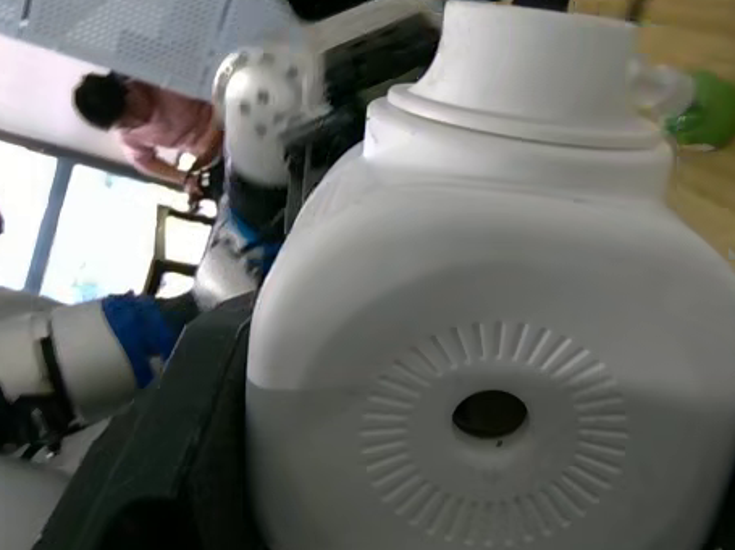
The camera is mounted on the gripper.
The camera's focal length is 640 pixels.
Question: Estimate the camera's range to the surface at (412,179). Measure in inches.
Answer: 2.6 inches

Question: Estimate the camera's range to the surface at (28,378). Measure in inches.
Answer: 13.3 inches

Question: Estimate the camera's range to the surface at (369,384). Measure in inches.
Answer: 2.7 inches

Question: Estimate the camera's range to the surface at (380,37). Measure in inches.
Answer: 7.0 inches

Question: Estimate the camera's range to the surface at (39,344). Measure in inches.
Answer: 13.6 inches

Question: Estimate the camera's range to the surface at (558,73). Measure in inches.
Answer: 2.4 inches

